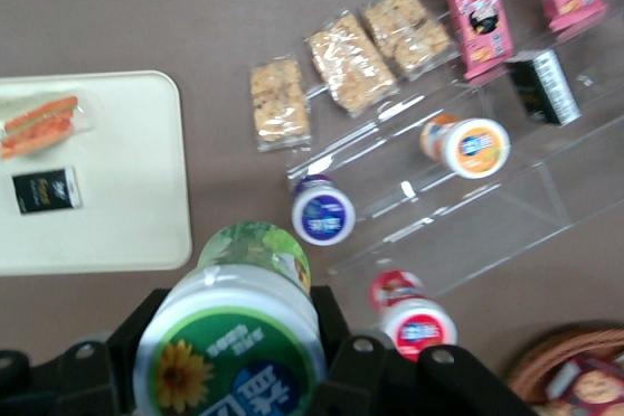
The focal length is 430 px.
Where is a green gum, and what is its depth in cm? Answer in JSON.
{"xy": [233, 337], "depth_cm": 11.6}
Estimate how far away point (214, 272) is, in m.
0.13
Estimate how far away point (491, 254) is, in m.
0.58
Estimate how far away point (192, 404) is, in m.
0.12
